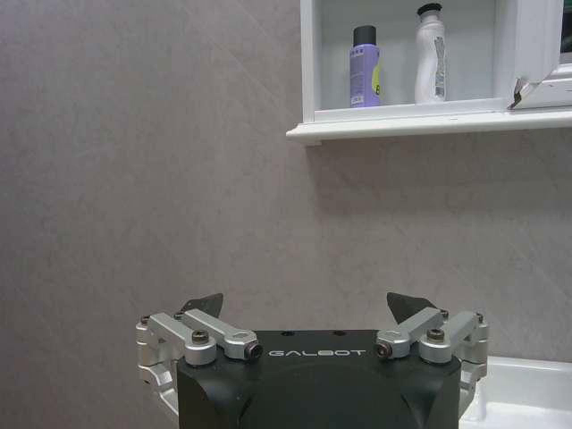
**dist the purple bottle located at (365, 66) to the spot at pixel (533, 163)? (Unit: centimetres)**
I get 31.4 centimetres.

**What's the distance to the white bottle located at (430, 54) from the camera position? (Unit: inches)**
Roughly 17.0 inches from the viewpoint.

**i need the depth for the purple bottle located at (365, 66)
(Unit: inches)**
I'd say 17.5 inches.

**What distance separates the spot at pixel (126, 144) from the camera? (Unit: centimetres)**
Around 61.9 centimetres.

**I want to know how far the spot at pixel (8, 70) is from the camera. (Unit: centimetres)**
About 65.2 centimetres from the camera.

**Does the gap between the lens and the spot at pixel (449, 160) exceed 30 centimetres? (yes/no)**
Yes

